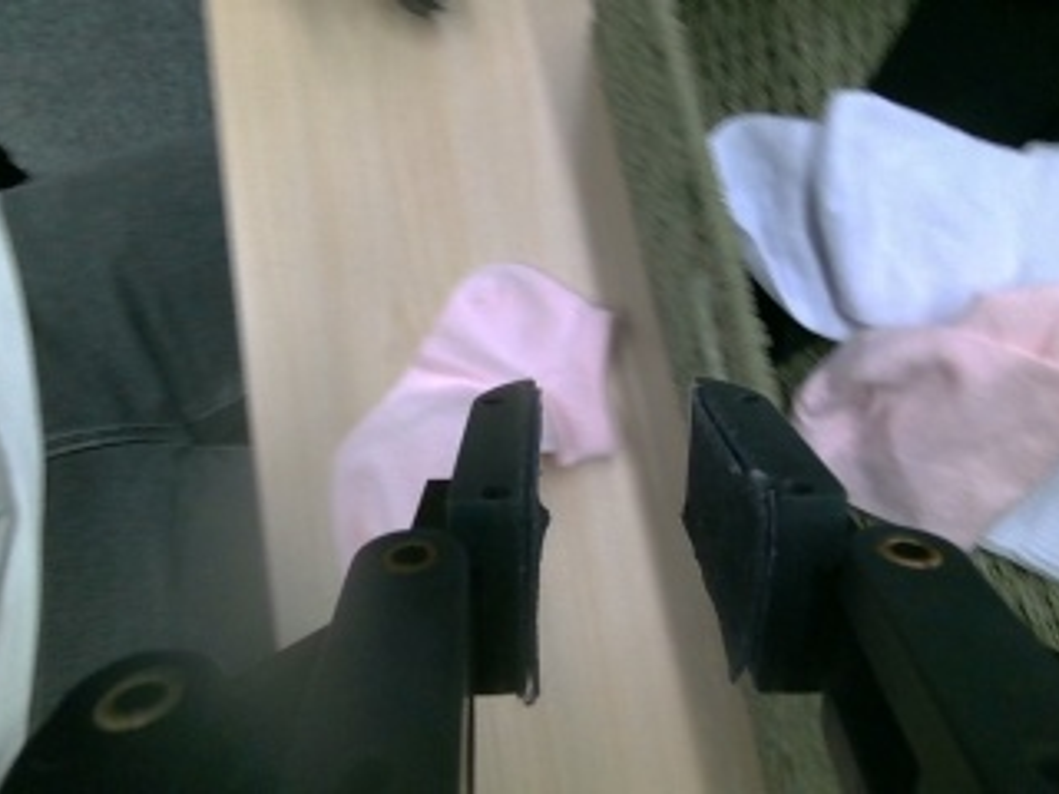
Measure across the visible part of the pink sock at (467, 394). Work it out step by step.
Physical size: about 12.3 cm
Endpoints: (343, 448), (610, 333)
Size in pixels = sqrt((610 - 343)^2 + (448 - 333)^2) = 291 px
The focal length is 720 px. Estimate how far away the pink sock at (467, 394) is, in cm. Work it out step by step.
Distance = focal length * physical size / size in pixels = 720 * 12.3 / 291 = 30.4 cm
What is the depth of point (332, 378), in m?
0.315
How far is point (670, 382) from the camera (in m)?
0.302
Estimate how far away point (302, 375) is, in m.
0.316
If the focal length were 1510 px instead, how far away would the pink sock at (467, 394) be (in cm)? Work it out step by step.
Distance = focal length * physical size / size in pixels = 1510 * 12.3 / 291 = 63.8 cm
